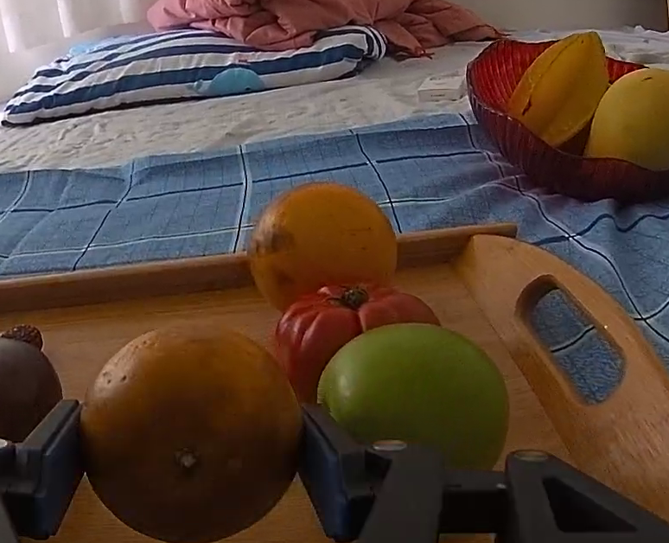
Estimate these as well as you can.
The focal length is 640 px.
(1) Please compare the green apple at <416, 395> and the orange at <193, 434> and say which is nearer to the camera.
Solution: The orange.
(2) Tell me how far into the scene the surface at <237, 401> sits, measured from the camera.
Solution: ~115 mm.
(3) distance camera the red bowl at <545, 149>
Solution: ~450 mm.
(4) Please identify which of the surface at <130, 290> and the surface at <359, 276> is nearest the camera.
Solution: The surface at <359, 276>.
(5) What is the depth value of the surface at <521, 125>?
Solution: ~453 mm.
